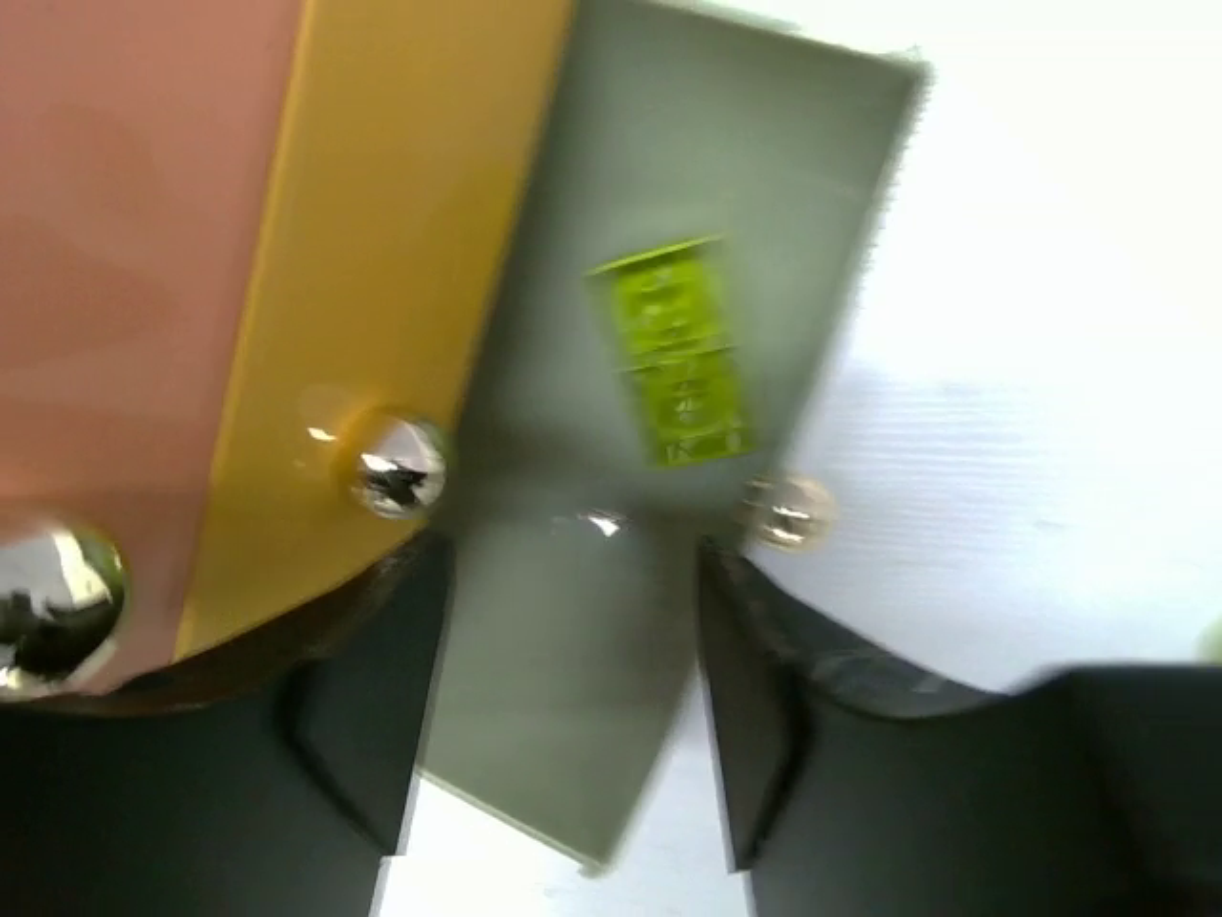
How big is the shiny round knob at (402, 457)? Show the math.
True span ≈ 1.9 cm
Edges: (395, 519), (407, 422)
Apparent span = √((407 - 395)² + (519 - 422)²) = 98 px
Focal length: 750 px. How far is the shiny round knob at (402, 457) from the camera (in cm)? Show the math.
Depth = focal length · true span / apparent span = 750 · 1.9 / 98 = 14.5 cm
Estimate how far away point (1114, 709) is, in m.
0.033
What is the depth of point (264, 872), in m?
0.075
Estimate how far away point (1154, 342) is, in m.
0.226
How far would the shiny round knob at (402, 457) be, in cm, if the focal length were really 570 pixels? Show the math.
Depth = focal length · true span / apparent span = 570 · 1.9 / 98 = 11.1 cm
